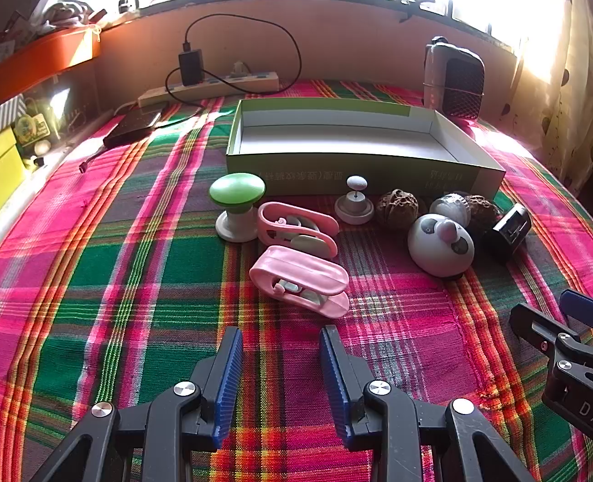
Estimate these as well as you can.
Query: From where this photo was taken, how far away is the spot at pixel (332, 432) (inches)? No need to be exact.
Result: 4in
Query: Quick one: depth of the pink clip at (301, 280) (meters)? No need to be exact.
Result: 0.12m
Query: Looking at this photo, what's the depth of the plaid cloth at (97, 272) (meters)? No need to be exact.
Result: 0.15m
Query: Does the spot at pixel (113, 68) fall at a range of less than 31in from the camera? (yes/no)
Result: yes
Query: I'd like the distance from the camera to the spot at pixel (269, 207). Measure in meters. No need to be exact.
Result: 0.16m
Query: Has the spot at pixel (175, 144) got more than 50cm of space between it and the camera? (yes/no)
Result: no
